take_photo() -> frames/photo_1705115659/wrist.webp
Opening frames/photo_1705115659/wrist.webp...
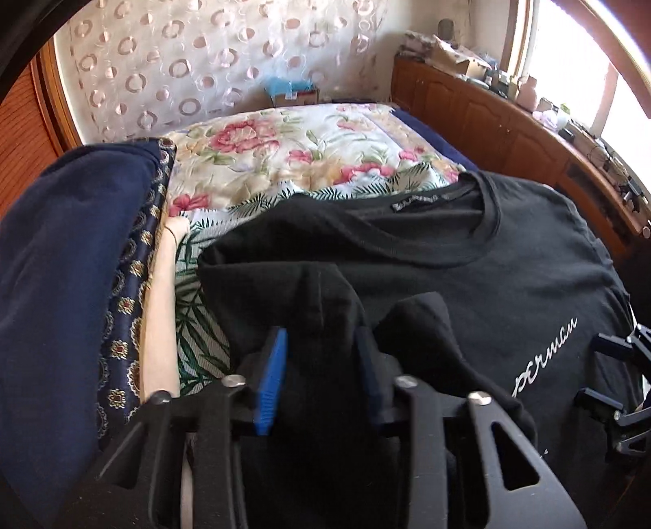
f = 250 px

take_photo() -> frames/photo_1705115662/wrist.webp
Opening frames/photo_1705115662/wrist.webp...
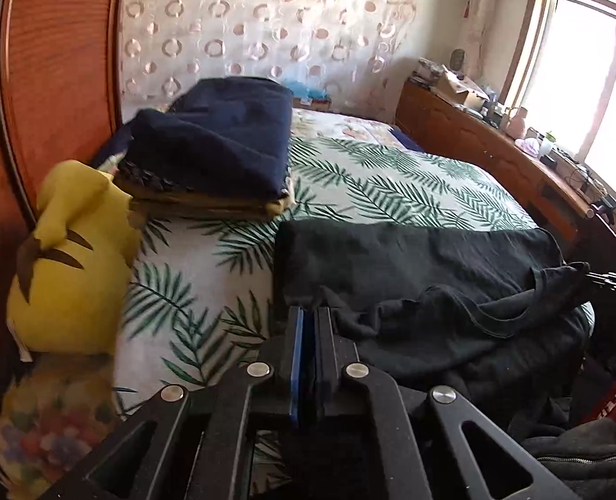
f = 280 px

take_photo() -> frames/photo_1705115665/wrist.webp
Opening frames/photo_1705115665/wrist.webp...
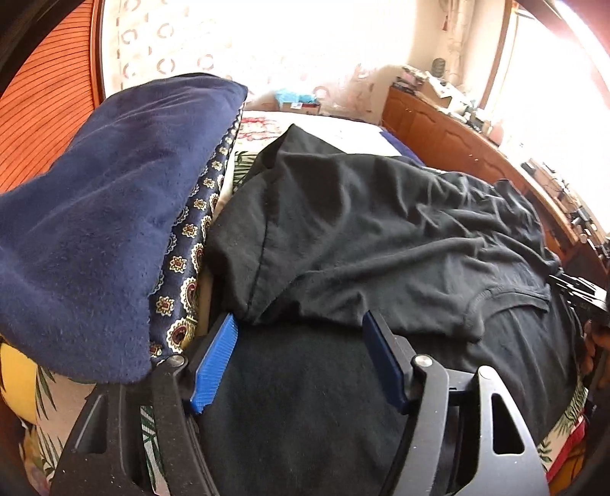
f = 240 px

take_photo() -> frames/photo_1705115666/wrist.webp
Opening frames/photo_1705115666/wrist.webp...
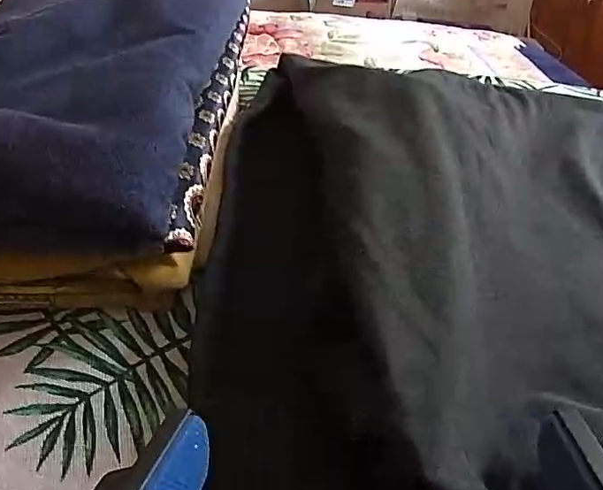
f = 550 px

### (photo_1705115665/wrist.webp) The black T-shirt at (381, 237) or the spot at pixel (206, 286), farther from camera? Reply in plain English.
The black T-shirt at (381, 237), it's more distant.

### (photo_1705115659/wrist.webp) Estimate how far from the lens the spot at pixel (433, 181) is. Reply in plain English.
Around 47.0 centimeters.

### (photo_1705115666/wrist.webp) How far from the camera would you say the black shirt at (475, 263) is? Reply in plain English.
Depth: 20.7 centimeters.

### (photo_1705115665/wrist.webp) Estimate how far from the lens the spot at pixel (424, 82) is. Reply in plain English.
It's about 115.3 centimeters away.

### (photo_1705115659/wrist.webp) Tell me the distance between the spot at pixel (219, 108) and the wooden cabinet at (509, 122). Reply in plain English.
169.2 centimeters or so.

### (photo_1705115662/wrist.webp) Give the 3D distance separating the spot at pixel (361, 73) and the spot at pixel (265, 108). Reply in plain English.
Just about 189.4 centimeters.

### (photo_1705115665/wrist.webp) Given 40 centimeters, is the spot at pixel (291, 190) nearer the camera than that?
yes

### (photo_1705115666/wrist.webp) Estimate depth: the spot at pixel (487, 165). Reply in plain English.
That's 25.7 centimeters.

